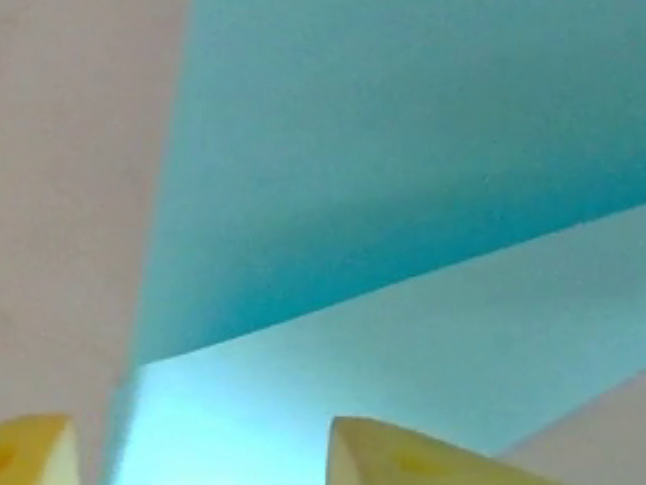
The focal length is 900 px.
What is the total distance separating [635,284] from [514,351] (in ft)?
0.061

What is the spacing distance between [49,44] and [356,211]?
58 mm

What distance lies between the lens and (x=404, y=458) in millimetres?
85

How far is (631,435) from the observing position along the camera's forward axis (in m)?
0.129

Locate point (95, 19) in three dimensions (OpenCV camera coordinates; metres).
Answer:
(-0.035, -0.035, 0.135)

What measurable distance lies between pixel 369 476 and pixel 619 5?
5.8 cm

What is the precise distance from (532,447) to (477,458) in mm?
53

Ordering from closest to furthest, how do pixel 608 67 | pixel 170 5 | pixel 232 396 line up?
pixel 608 67 < pixel 170 5 < pixel 232 396

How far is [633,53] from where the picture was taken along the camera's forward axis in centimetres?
10.3

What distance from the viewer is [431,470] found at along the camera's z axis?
0.084 m

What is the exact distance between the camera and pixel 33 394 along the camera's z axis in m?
0.181

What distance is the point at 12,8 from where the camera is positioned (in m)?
0.141

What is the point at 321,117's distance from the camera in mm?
123

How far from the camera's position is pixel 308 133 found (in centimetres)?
12.5

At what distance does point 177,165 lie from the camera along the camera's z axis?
138 mm

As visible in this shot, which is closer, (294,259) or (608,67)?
(608,67)

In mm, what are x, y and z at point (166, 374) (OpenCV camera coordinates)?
(-27, 23, 157)

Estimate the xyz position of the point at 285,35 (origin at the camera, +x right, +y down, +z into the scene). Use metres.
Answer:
(-0.005, -0.028, 0.120)

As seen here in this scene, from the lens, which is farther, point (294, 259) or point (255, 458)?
point (255, 458)

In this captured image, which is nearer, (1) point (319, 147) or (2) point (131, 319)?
(1) point (319, 147)

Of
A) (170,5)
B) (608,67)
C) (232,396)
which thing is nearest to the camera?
(608,67)

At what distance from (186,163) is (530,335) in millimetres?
55

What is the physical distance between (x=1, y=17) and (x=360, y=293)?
7.5 centimetres
